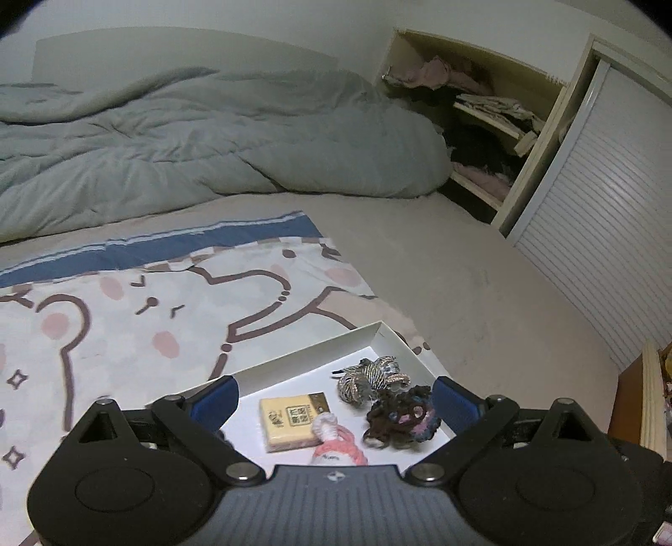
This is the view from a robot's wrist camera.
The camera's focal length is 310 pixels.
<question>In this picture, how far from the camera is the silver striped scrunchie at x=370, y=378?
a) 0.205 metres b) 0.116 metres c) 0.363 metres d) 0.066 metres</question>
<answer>c</answer>
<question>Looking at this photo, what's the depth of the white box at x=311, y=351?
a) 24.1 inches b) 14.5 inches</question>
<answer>b</answer>
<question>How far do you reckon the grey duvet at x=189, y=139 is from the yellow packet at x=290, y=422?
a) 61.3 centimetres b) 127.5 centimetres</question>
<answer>a</answer>
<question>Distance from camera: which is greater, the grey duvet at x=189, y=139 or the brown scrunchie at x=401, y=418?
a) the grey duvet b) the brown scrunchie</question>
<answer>a</answer>
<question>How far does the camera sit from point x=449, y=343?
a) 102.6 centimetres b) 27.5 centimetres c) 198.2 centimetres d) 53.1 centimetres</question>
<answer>d</answer>
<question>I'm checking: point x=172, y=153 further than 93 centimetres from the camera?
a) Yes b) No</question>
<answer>b</answer>
